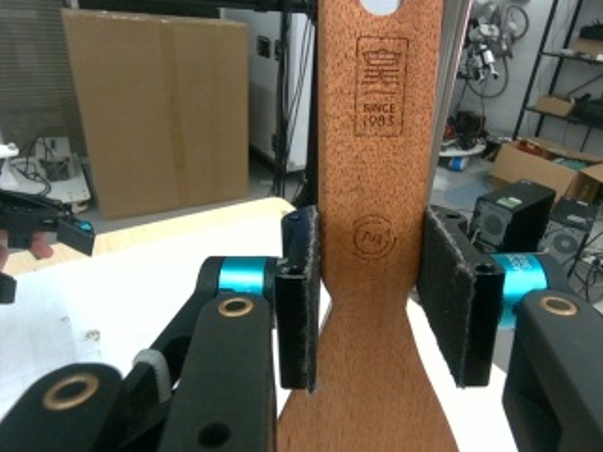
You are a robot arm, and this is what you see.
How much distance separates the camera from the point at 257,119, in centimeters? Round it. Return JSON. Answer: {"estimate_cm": 258}
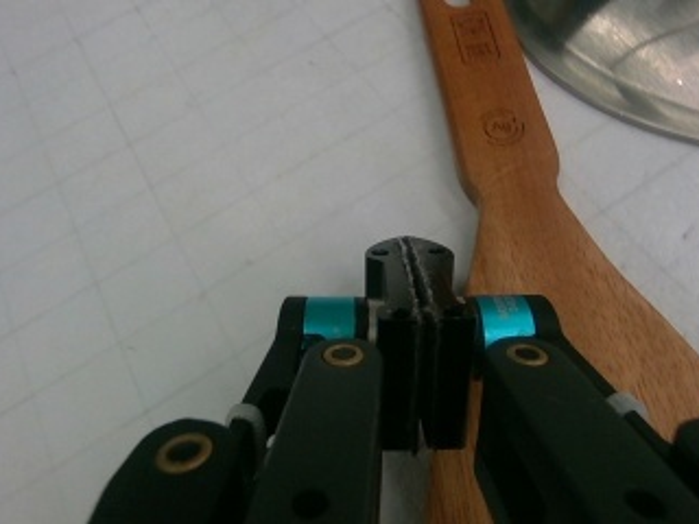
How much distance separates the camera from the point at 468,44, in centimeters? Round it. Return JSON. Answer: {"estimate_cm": 13}
